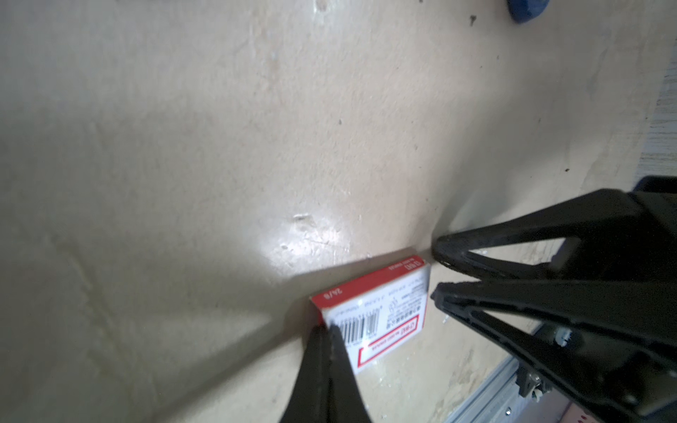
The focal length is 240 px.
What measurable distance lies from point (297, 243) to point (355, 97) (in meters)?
0.058

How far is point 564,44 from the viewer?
0.563 feet

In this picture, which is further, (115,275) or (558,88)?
(558,88)

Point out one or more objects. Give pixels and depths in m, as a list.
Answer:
- box (381, 314): 0.110 m

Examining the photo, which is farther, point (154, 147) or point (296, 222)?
point (296, 222)

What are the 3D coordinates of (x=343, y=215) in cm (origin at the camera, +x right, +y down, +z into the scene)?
(0.8, 0.4, 10.2)

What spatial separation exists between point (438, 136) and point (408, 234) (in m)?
0.050

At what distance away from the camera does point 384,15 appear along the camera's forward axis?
0.300 ft

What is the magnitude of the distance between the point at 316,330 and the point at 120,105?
8.7 cm

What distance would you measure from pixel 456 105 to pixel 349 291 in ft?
0.343

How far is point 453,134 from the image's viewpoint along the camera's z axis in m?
0.128

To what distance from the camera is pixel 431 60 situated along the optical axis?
10.9cm

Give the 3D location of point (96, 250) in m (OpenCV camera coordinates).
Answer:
(-0.061, 0.011, 0.063)

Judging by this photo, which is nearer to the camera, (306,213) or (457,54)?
(306,213)

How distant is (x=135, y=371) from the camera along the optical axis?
2.91 inches

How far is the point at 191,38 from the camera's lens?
0.064 metres

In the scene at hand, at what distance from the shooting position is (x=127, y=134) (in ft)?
0.200

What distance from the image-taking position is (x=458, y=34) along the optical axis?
0.374 ft
